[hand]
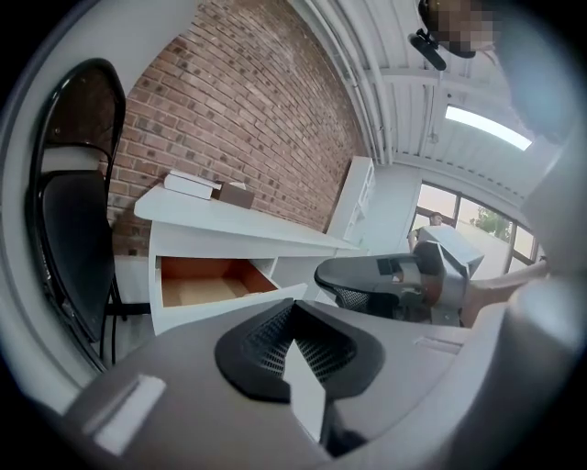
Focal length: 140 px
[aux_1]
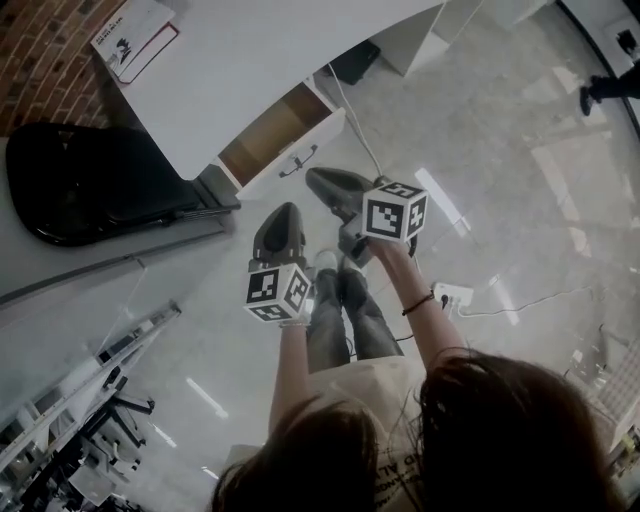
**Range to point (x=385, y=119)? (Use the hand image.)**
140.5 centimetres

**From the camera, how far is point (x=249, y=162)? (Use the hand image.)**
79.7 centimetres

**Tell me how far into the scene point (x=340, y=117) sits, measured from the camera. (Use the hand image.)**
132.1 centimetres

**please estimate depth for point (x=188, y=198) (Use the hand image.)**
33.5 centimetres

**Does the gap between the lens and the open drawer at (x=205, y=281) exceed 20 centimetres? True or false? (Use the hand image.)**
true

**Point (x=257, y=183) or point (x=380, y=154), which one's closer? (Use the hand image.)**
point (x=257, y=183)

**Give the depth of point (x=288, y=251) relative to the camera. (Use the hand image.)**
47.1 centimetres

